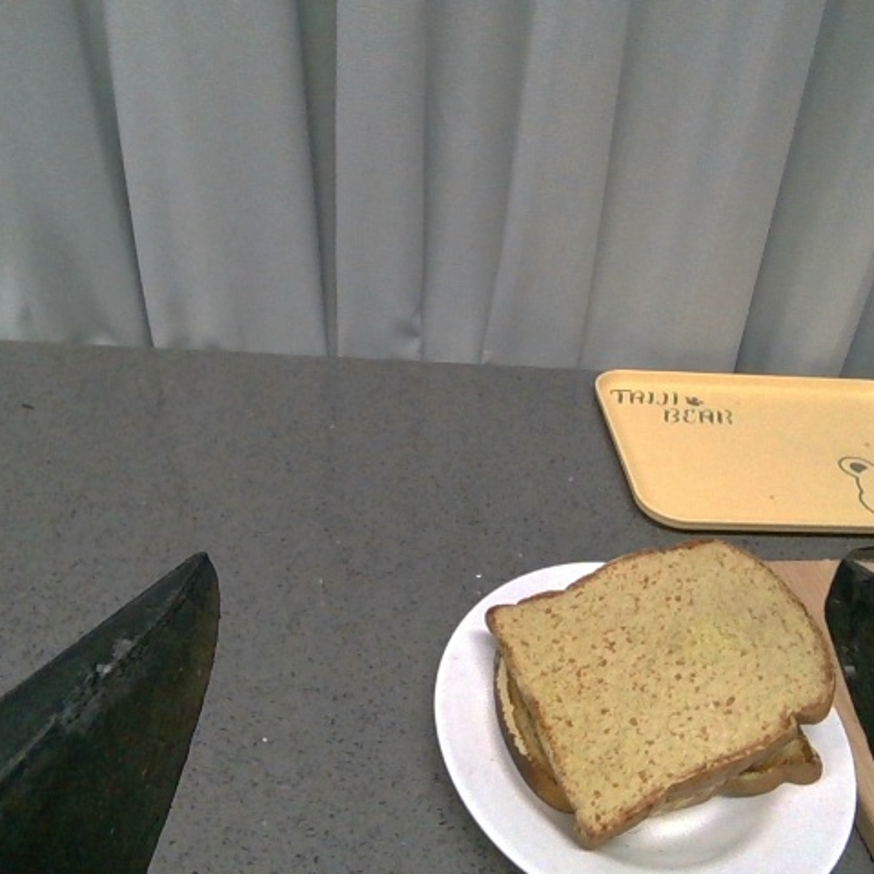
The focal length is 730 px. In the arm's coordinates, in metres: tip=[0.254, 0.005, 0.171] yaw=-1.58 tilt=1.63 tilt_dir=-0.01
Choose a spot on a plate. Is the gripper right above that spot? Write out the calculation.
Plate: pixel (798, 827)
Spot straight below the gripper: below the picture
Gap right in the picture ≈ 0.149 m
Gap up in the picture ≈ 0.125 m
Picture right, in the arm's axes = (cos(yaw), sin(yaw)) = (cos(-1.58), sin(-1.58)) = (-0.009, -1.000)
Picture up, in the arm's axes = (-sin(yaw), cos(yaw)) = (1.000, -0.009)
Move = gap right × picture right + gap up × picture up = 0.149 × (-0.009, -1.000) + 0.125 × (1.000, -0.009) = (0.124, -0.150) m
New position = tip + move = (0.254, 0.005) + (0.124, -0.150) = (0.378, -0.145) m
Length of the move = √(0.124² + (-0.150)²) = 0.195 m
Lined up (within 0.02 m)? 0.195 ≥ 0.02, so no
